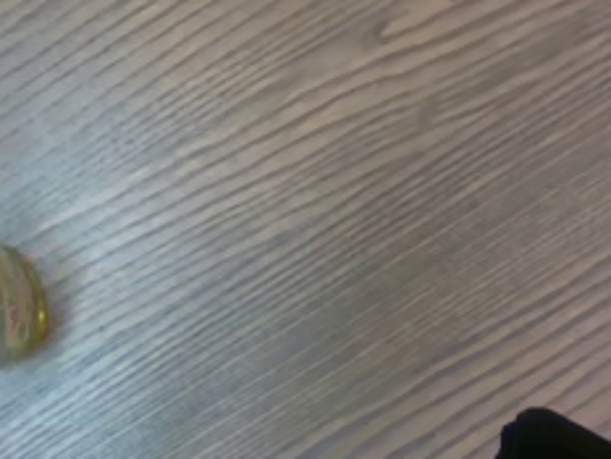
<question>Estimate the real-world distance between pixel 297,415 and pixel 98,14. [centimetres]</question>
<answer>24 centimetres.</answer>
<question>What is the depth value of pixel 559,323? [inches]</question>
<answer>19 inches.</answer>
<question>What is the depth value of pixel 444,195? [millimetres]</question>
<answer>487 millimetres.</answer>
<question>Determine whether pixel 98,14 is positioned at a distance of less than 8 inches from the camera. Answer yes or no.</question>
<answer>No.</answer>
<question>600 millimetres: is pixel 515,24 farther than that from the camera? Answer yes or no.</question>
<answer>No.</answer>
